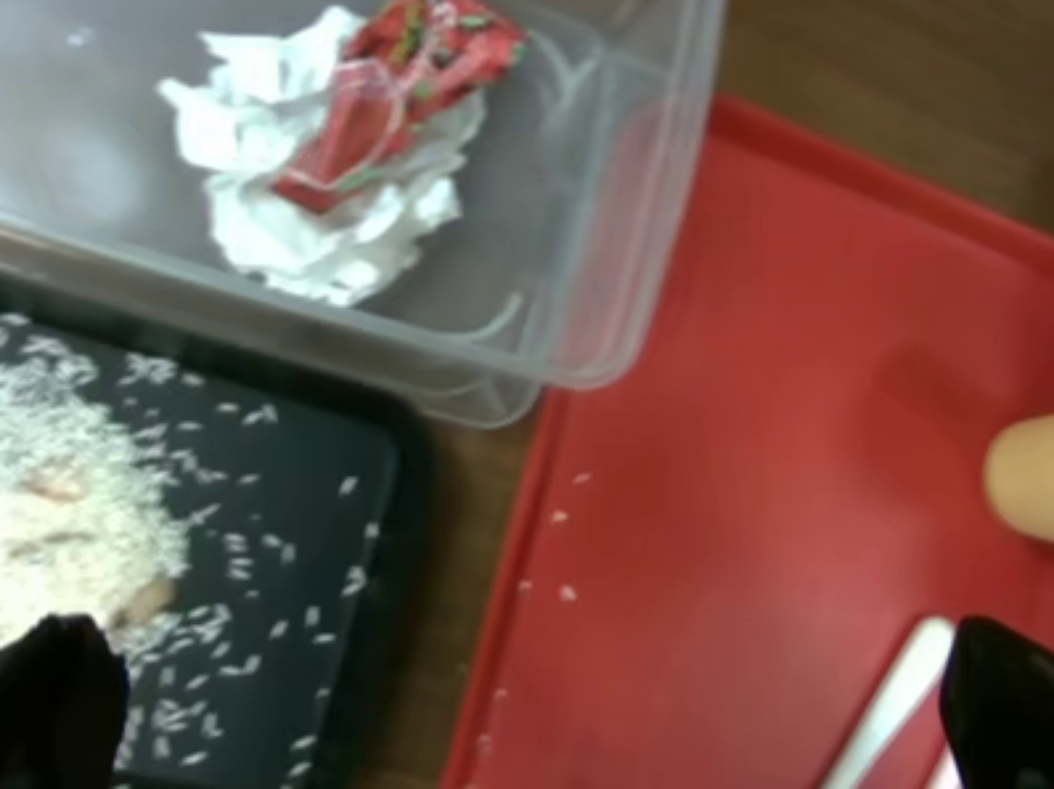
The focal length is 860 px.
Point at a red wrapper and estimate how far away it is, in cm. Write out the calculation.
Location: (435, 48)
Edge pixels: (342, 53), (417, 128)
Size in pixels = √((417 − 342)² + (128 − 53)²) = 106 px
Real size ≈ 4.0 cm
Depth = focal length × real size ÷ size in pixels = 860 × 4.0 ÷ 106 = 32.5 cm
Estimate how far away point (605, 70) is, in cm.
38.8
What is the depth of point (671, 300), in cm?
39.3
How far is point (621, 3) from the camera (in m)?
0.364
